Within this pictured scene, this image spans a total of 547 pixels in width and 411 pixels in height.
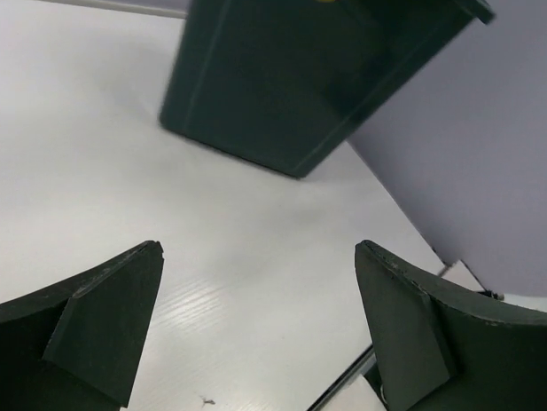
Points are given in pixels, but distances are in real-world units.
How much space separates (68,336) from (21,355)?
0.015 m

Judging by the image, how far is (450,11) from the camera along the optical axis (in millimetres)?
361

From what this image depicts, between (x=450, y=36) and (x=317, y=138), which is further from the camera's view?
(x=317, y=138)

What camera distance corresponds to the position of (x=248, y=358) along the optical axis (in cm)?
38.3

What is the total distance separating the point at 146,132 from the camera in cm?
49.6

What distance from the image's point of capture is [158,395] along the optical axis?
1.045 ft

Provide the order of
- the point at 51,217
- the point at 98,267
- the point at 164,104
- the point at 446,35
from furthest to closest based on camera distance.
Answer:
1. the point at 164,104
2. the point at 446,35
3. the point at 51,217
4. the point at 98,267

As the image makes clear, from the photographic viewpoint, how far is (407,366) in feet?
0.310

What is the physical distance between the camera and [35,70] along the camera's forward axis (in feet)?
1.512

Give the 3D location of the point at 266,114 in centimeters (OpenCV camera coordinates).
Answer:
(-1.0, -12.4, 47.7)

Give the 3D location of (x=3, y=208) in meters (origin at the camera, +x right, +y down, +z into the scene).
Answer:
(-0.270, 0.003, 0.343)

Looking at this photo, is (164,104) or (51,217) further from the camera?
(164,104)

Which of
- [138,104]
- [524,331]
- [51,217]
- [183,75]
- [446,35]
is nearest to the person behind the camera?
[524,331]

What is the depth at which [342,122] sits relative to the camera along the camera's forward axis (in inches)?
19.17

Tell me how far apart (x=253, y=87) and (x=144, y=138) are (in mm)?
173

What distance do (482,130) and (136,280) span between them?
677 millimetres

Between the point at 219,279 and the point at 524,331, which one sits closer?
the point at 524,331

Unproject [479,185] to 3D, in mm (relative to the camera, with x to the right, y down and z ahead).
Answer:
(387, -37, 649)

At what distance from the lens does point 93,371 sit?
9.3cm

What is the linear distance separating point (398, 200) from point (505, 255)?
22.8cm

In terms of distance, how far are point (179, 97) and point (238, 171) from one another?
0.465 ft

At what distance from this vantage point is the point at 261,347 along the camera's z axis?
0.397 meters

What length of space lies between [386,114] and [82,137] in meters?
0.579
